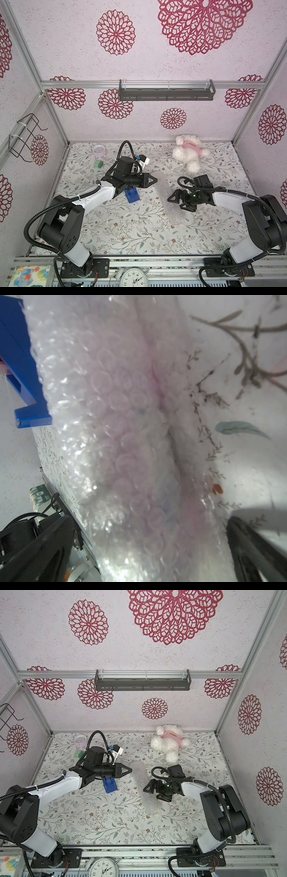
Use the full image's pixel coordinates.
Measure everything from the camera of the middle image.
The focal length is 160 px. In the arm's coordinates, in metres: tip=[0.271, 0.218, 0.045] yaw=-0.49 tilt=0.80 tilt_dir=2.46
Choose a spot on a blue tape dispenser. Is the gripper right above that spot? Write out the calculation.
Blue tape dispenser: pixel (12, 357)
Where the gripper would land: (151, 527)
Offset right in the picture ≈ -0.213 m
Offset up in the picture ≈ 0.100 m
Picture right, in the arm's axes = (cos(yaw), sin(yaw)) = (cos(-0.49), sin(-0.49)) = (0.882, -0.471)
Picture up, in the arm's axes = (-sin(yaw), cos(yaw)) = (0.471, 0.882)
Move = offset right × picture right + offset up × picture up = -0.213 × (0.882, -0.471) + 0.100 × (0.471, 0.882) = (-0.141, 0.189) m
Target = tip + move = (0.271, 0.218) + (-0.141, 0.189) = (0.130, 0.407) m
Length of the move = √((-0.141)² + 0.189²) = 0.236 m
Lined up (within 0.02 m)? 0.236 ≥ 0.02, so no
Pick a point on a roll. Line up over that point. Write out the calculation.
Roll: pixel (121, 419)
Where the gripper would land: (151, 527)
Offset right in the picture ≈ -0.017 m
Offset up in the picture ≈ 0.059 m
Picture right, in the arm's axes = (cos(yaw), sin(yaw)) = (cos(-0.49), sin(-0.49)) = (0.882, -0.471)
Picture up, in the arm's axes = (-sin(yaw), cos(yaw)) = (0.471, 0.882)
Move = offset right × picture right + offset up × picture up = -0.017 × (0.882, -0.471) + 0.059 × (0.471, 0.882) = (0.013, 0.060) m
Target = tip + move = (0.271, 0.218) + (0.013, 0.060) = (0.284, 0.278) m
Length of the move = √(0.013² + 0.060²) = 0.061 m
Lined up before moving (within 0.02 m)? 0.061 ≥ 0.02, so no
